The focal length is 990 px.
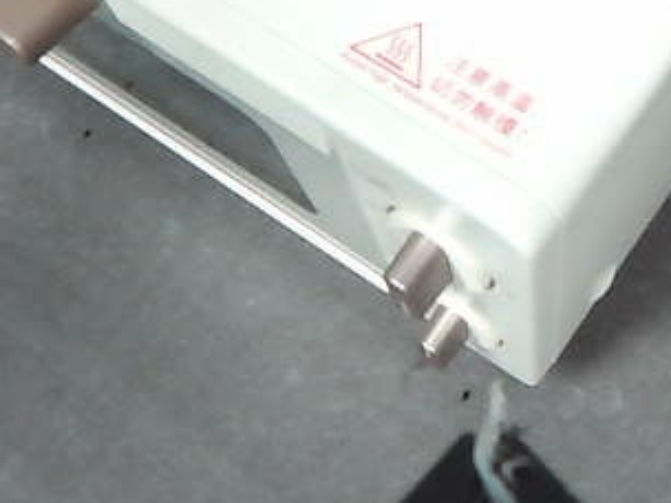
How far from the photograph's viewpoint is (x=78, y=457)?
0.440 metres

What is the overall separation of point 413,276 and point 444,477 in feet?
0.509

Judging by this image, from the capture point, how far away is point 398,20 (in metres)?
0.246

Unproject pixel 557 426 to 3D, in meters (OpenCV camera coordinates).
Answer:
(0.092, 0.074, 0.406)

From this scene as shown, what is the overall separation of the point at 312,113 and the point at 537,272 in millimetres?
67

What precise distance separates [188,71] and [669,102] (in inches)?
5.36

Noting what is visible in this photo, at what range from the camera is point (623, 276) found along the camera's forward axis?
0.420 m

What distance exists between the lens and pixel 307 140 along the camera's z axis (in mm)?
273

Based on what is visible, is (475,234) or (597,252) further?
(597,252)

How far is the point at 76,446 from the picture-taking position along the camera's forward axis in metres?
0.441

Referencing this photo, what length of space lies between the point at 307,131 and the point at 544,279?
72 millimetres

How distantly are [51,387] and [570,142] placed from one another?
29.5 centimetres

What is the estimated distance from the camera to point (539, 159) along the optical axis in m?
0.229

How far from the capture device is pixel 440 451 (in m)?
0.413

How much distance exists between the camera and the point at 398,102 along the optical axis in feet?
0.786

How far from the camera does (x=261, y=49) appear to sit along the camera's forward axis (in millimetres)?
251

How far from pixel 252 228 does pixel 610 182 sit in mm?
238

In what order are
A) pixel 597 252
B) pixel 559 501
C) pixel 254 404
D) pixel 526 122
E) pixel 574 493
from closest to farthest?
pixel 559 501 < pixel 526 122 < pixel 597 252 < pixel 574 493 < pixel 254 404

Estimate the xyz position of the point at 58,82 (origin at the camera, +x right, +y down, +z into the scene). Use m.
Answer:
(-0.128, -0.080, 0.499)

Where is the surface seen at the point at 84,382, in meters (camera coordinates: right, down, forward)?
(-0.106, 0.057, 0.449)

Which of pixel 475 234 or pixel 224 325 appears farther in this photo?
pixel 224 325

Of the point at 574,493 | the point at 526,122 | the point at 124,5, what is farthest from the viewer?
the point at 574,493
